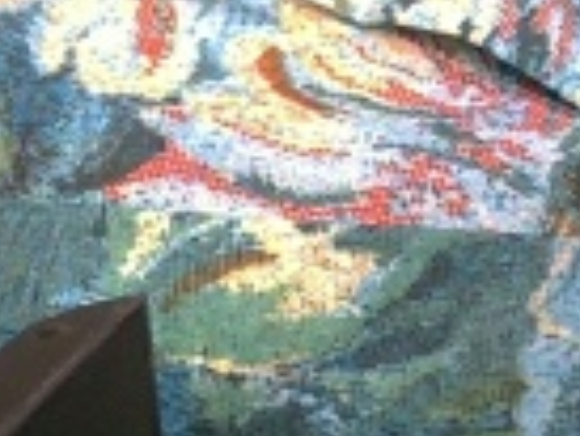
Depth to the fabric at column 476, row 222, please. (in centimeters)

9.9

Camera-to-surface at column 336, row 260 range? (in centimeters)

9.9

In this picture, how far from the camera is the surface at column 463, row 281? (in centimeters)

9.5

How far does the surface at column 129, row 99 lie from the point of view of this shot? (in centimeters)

11.8

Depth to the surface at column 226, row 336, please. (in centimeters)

9.7

